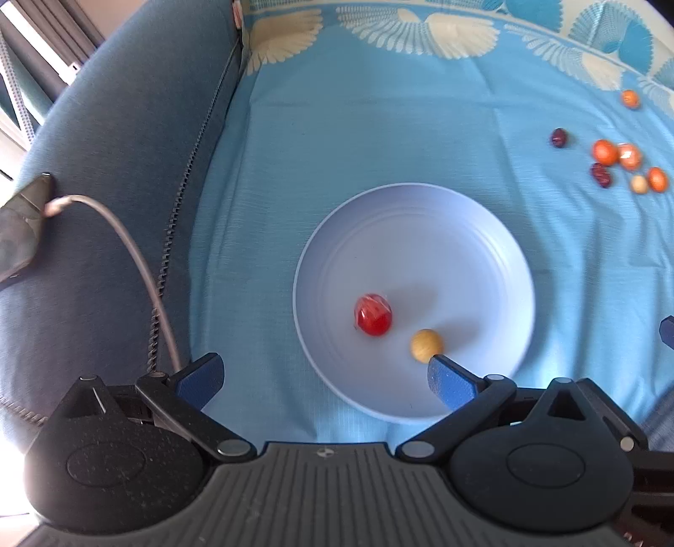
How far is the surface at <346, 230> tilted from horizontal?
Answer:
approximately 30 degrees
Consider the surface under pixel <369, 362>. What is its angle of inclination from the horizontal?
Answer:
approximately 7 degrees
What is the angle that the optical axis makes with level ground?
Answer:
approximately 70 degrees
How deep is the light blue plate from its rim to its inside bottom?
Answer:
approximately 18 mm
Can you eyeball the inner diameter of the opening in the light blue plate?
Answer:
approximately 185 mm
